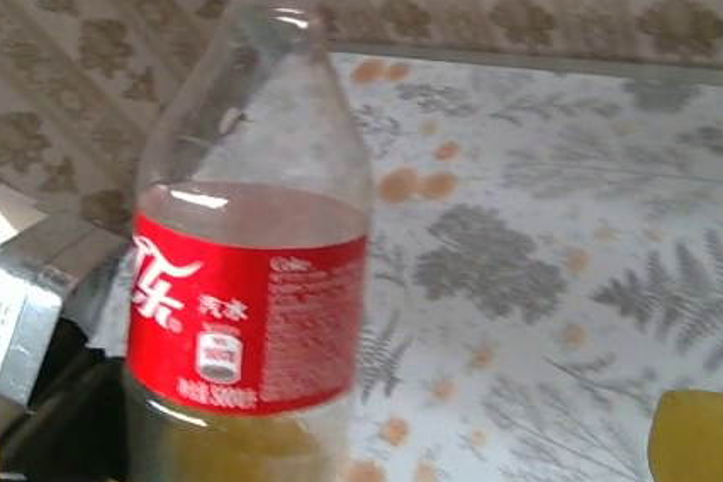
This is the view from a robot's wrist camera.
Prompt: Hit the red-labelled bottle located at x=253, y=207 from its left side, as seen in the image: would it move toward the picture's middle?
Response: yes

Prompt: Which side of the red label located at x=246, y=331 do I nudge, right or left, so it ends up farther from the middle of the image?
Response: right

Prompt: If a grasp were aimed at the exact centre of this view, on which side of the gripper would the red label located at x=246, y=331 be, right or left?
Response: left

